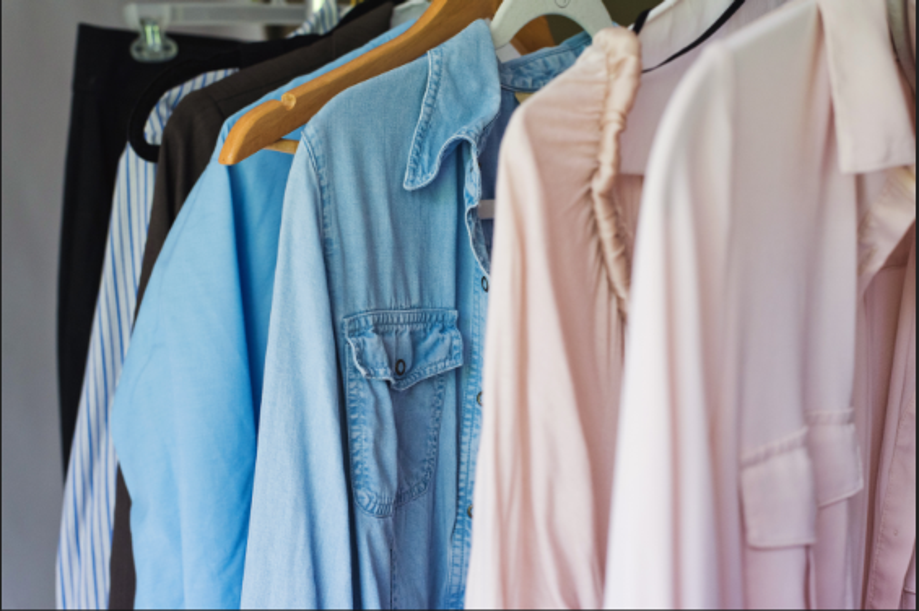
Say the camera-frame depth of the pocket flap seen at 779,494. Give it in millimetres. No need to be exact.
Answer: ~415 millimetres
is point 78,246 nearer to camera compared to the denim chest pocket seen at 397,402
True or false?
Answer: false
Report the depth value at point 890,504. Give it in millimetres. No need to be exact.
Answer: ~502 millimetres
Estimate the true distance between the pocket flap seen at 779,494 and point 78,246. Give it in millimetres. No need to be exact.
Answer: ~704 millimetres
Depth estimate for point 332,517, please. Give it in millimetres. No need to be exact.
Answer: ~522 millimetres
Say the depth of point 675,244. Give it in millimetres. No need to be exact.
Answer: ~369 millimetres
